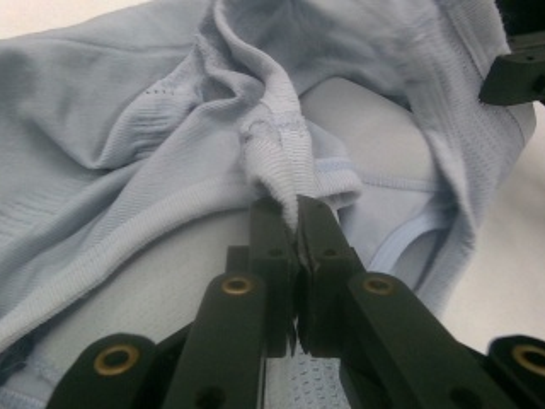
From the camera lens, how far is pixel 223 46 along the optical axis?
0.602ft

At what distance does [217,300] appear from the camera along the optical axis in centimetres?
6.8

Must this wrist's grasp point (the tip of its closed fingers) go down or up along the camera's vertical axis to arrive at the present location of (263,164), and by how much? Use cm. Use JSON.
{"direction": "up", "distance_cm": 2.1}

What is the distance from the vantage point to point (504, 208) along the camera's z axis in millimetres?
282

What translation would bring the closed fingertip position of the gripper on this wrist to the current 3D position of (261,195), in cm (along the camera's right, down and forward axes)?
(-0.7, -1.1, 1.7)

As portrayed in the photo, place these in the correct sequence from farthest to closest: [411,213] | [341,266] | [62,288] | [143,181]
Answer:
1. [411,213]
2. [143,181]
3. [62,288]
4. [341,266]

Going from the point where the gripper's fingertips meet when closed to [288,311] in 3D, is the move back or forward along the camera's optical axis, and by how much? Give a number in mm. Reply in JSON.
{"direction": "back", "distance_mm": 31}

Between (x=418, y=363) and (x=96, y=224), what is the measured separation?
0.443 feet

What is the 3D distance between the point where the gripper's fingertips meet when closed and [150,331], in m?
0.053

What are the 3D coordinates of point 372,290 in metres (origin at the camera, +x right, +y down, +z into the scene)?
(0.019, 0.016, 0.071)

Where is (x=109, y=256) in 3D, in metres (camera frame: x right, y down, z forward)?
(-0.056, 0.018, 0.124)

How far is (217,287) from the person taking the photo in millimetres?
72

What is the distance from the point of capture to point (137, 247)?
0.422 feet

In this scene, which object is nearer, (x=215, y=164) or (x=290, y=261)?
(x=290, y=261)

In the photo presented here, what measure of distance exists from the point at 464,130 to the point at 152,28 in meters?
0.166

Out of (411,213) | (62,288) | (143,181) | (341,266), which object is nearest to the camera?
(341,266)

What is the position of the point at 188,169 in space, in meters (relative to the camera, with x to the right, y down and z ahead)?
(-0.035, -0.015, 0.153)

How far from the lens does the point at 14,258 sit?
0.121 metres

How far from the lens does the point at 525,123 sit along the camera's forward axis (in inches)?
7.81

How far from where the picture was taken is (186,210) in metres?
0.132

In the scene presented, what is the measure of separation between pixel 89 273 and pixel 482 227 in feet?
0.815

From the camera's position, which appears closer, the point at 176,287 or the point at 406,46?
the point at 176,287

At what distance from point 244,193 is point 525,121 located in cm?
15.8

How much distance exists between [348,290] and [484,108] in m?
0.163

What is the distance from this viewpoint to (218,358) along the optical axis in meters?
0.054

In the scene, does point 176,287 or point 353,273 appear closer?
point 353,273

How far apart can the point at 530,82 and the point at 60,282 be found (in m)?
0.205
